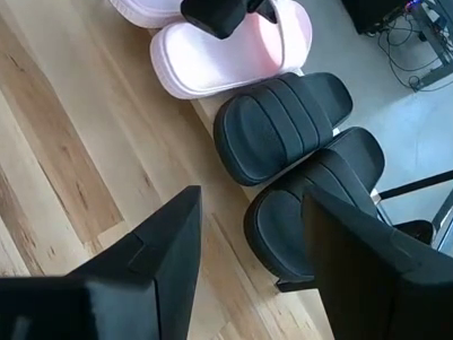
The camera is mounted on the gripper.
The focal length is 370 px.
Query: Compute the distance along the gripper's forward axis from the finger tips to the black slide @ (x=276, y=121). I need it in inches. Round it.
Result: 10
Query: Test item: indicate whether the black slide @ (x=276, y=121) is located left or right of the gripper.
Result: right
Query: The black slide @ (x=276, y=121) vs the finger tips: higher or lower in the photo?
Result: higher
